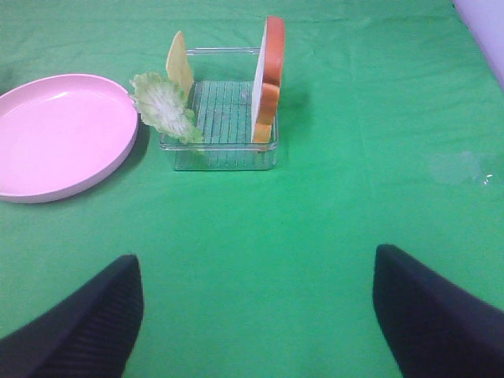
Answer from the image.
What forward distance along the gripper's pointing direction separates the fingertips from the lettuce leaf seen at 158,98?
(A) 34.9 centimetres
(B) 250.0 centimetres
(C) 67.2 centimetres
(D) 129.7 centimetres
(A)

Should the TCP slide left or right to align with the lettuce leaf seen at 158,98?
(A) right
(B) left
(B)

